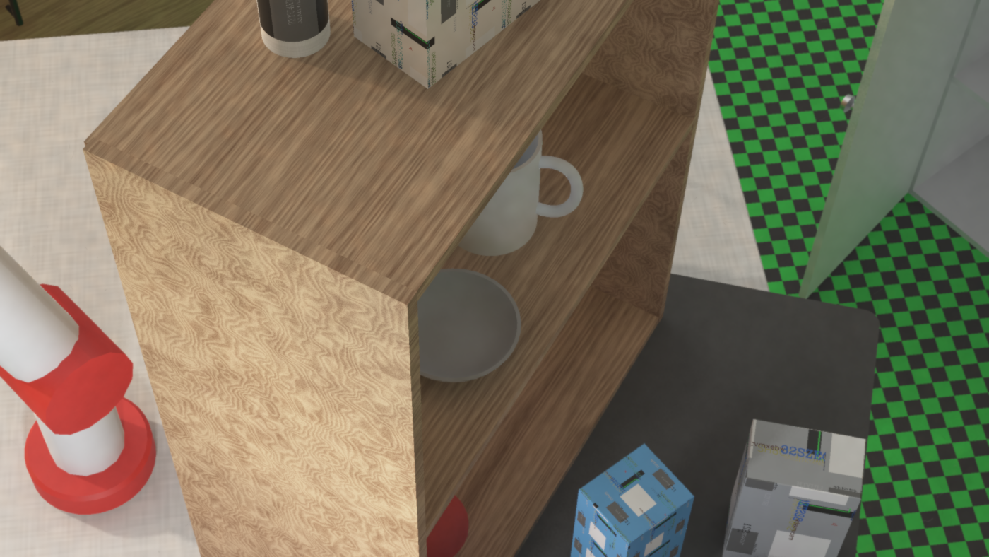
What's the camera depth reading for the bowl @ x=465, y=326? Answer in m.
1.34 m

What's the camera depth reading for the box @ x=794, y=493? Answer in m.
1.45 m

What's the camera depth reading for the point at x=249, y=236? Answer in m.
1.01 m

